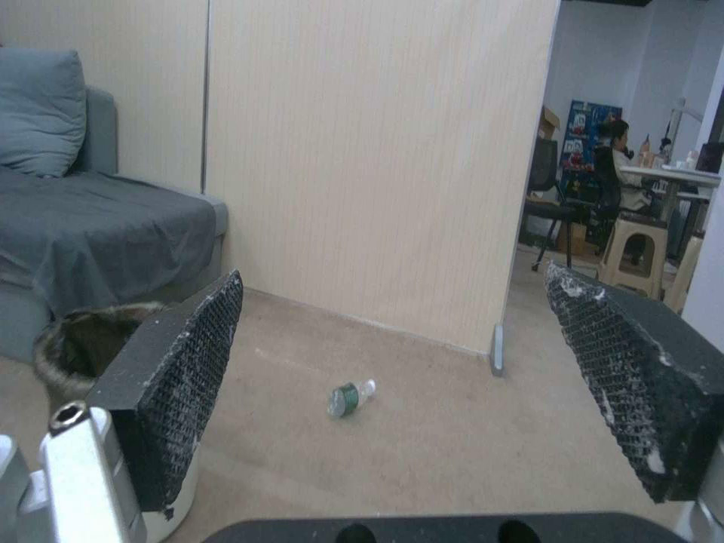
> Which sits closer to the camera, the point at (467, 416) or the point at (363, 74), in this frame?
The point at (467, 416)
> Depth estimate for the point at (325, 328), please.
1.45 m
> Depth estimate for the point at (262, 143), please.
1.48 m
